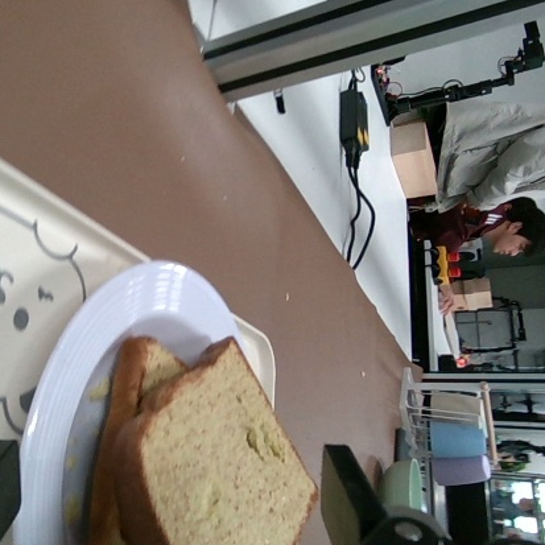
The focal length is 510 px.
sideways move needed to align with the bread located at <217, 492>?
Right: 16 mm.

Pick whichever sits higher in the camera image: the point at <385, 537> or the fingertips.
The fingertips.

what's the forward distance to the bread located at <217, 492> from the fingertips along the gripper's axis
75 mm.

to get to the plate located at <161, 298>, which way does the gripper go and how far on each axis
Left: 15 mm, up: 39 mm, forward: 133 mm.

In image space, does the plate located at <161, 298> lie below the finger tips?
No.

